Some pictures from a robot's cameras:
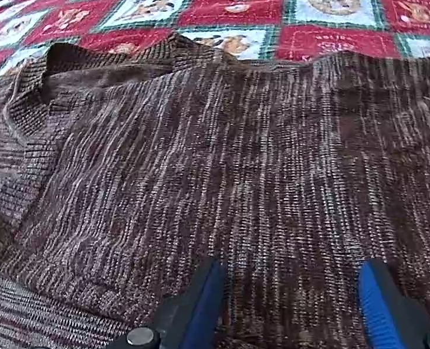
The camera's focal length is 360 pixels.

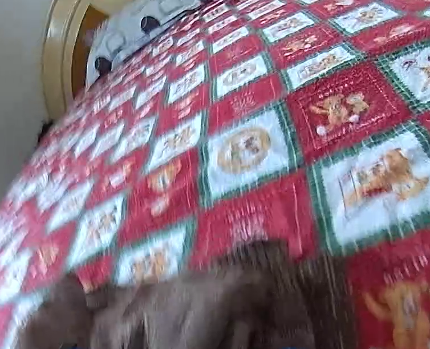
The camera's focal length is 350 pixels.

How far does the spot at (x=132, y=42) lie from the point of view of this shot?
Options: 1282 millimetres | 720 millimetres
1282 millimetres
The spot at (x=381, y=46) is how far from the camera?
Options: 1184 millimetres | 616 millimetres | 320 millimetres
320 millimetres
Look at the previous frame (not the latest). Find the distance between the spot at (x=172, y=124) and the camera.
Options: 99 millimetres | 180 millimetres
180 millimetres
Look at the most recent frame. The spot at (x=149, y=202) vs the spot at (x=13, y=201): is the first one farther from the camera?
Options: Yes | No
No
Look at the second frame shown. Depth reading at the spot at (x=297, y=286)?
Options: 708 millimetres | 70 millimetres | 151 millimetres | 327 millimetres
151 millimetres
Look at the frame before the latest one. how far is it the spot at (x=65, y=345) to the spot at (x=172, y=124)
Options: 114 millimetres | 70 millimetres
114 millimetres
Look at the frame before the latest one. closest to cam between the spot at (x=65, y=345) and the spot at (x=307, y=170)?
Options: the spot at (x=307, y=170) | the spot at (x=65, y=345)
the spot at (x=65, y=345)
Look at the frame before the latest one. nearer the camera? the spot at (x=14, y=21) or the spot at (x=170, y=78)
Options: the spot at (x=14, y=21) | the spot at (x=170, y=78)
the spot at (x=170, y=78)
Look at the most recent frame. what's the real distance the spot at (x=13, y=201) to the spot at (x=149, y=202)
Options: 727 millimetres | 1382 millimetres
727 millimetres
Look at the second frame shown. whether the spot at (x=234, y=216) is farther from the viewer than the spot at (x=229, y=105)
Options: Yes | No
No
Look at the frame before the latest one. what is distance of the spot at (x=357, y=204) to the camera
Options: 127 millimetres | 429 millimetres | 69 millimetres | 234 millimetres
127 millimetres
